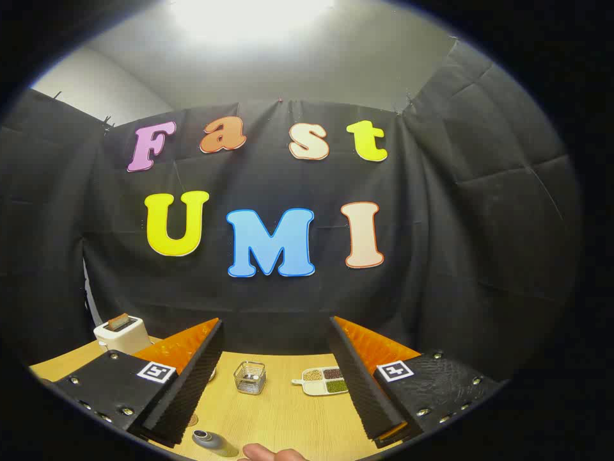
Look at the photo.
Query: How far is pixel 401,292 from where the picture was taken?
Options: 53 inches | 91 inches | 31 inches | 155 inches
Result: 31 inches
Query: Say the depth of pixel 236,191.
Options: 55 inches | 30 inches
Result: 30 inches
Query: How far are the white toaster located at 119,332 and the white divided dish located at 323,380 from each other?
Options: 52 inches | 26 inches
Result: 26 inches
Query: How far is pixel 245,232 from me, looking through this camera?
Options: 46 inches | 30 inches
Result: 30 inches
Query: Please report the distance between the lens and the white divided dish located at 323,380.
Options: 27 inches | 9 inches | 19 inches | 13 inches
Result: 19 inches
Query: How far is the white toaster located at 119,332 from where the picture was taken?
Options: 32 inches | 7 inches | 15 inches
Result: 15 inches
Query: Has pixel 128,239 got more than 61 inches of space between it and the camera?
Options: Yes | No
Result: No
